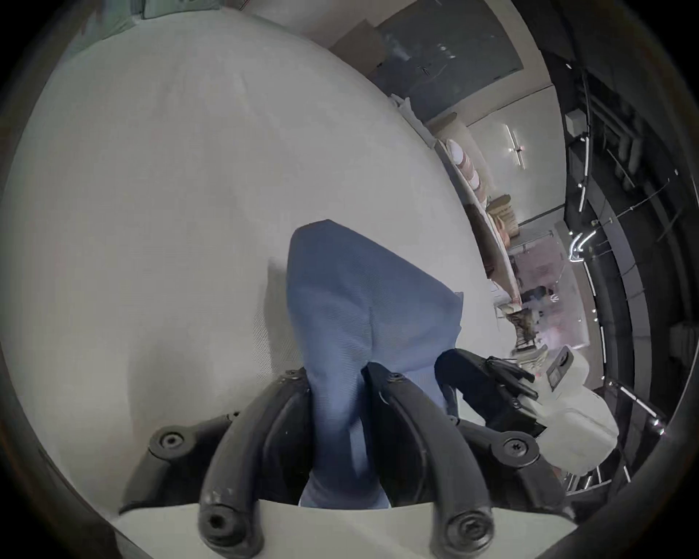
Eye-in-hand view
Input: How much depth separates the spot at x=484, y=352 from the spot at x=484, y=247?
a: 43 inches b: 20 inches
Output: a
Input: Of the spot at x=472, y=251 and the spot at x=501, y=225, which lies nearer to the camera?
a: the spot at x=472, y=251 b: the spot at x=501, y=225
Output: a
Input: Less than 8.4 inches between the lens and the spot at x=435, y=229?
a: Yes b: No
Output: b
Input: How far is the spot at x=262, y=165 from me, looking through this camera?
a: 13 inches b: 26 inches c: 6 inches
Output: c
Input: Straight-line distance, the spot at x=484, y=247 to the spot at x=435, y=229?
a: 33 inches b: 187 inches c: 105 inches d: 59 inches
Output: d
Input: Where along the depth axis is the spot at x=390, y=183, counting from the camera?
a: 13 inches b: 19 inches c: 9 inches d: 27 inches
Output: a
